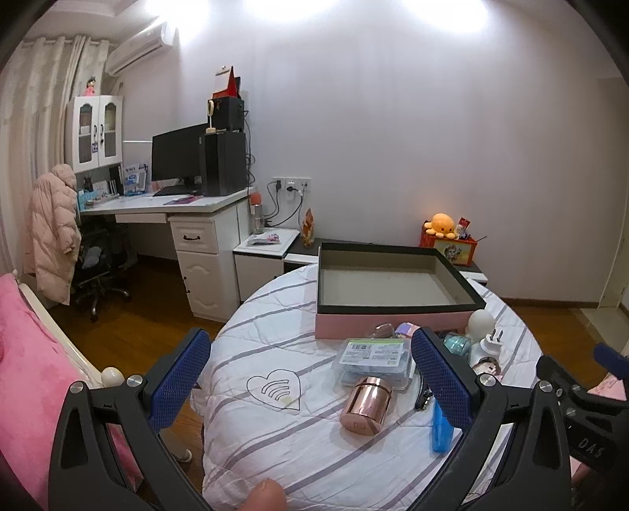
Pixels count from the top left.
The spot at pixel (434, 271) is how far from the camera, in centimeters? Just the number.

51.5

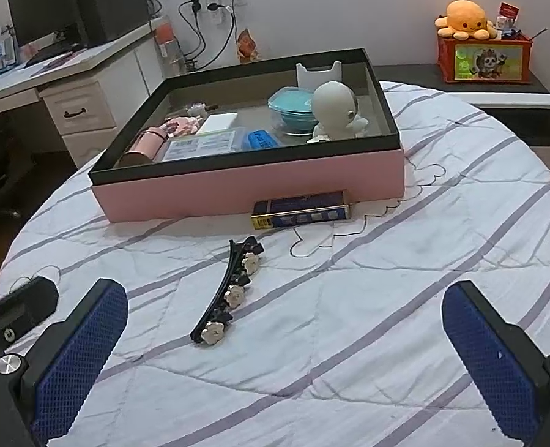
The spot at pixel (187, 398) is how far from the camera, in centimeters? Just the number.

20.5

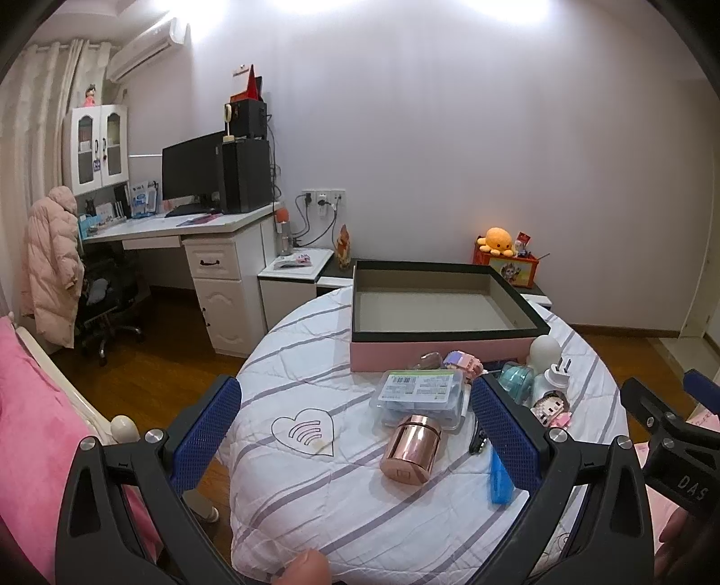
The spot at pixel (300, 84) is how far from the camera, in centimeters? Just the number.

117.8

